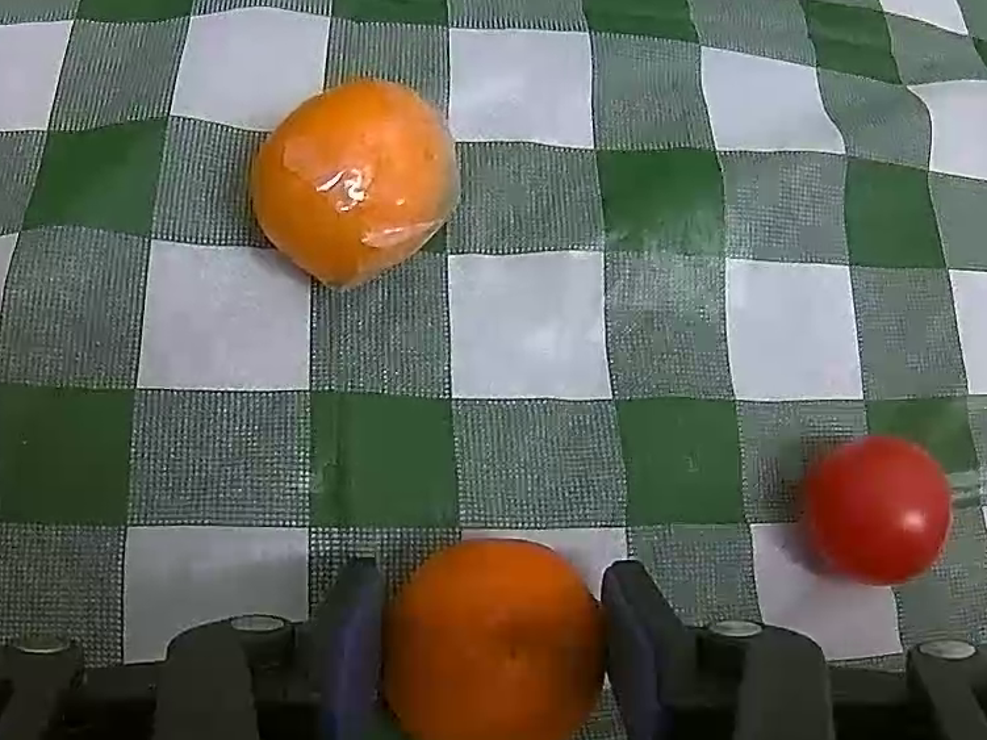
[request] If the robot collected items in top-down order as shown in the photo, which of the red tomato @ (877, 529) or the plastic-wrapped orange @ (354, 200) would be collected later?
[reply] the red tomato
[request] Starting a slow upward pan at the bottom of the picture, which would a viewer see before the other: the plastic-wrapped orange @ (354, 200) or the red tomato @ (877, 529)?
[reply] the red tomato
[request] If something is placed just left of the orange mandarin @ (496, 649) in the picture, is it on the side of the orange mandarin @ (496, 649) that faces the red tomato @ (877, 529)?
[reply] no
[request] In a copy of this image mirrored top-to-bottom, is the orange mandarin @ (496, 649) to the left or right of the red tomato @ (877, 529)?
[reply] left
